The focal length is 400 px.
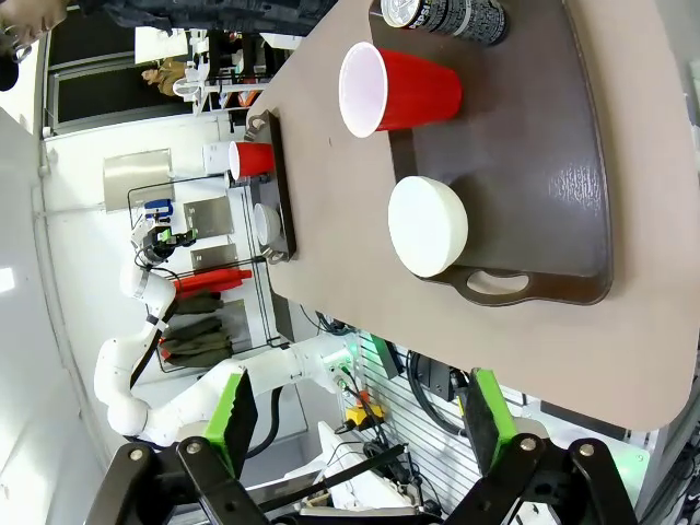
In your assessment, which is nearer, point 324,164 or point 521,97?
point 521,97

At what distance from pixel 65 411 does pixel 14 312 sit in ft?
3.810

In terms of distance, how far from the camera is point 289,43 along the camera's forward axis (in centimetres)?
216.3

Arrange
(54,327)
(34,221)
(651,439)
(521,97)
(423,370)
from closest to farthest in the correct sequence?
(521,97), (651,439), (423,370), (34,221), (54,327)

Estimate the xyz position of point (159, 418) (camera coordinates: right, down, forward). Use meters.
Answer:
(-0.518, 0.399, 0.936)

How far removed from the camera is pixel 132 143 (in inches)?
134.46

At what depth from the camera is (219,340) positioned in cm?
397.6

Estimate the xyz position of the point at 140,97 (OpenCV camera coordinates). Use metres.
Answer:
(-2.122, -1.743, 3.352)

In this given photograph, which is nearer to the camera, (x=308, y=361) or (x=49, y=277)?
(x=308, y=361)

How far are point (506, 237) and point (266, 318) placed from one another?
429.2 centimetres

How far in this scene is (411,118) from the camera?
14.75 inches

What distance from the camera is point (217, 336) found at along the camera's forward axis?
399.9cm

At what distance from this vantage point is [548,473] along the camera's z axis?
0.091 metres

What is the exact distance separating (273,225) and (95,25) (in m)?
3.909

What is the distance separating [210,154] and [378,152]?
12.204 feet

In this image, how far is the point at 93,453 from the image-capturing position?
10.739ft

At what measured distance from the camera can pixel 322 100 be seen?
0.705 m

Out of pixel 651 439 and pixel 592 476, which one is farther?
pixel 651 439

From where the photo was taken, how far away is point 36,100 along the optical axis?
8.708 feet

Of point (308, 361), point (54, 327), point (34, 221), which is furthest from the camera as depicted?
point (54, 327)

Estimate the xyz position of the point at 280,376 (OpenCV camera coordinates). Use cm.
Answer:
(-19.7, 29.7, 107.4)

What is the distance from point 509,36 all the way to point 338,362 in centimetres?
95.9

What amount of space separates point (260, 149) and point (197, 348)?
3418mm
